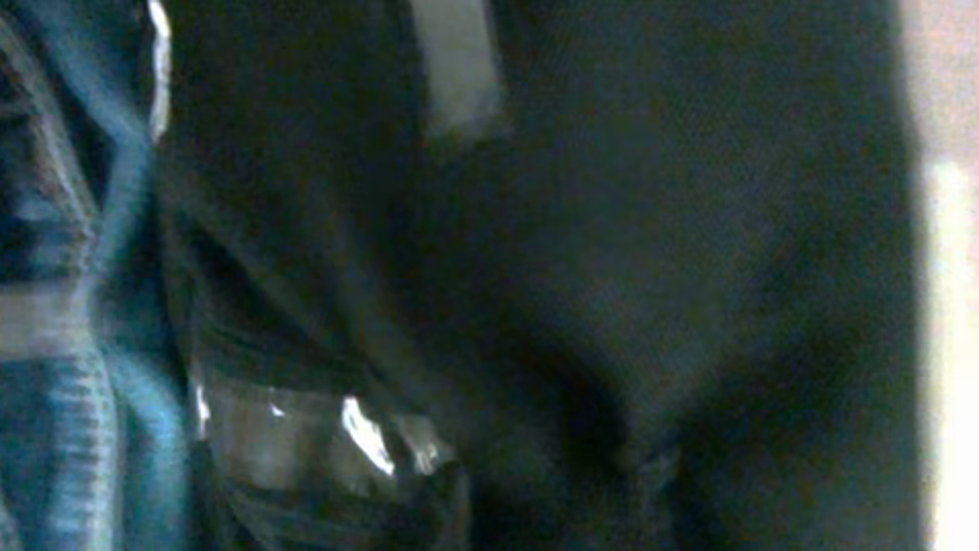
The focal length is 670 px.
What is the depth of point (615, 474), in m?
0.14
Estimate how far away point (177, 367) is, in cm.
13.2
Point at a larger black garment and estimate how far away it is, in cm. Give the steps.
Location: (613, 283)
Edge pixels: (171, 253), (914, 253)
Size in the image = 914 - 171 = 743 px
Physical size ≈ 15.8 cm
Distance = focal length · physical size / size in the image = 670 · 15.8 / 743 = 14.2 cm
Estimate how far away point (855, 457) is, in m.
0.15
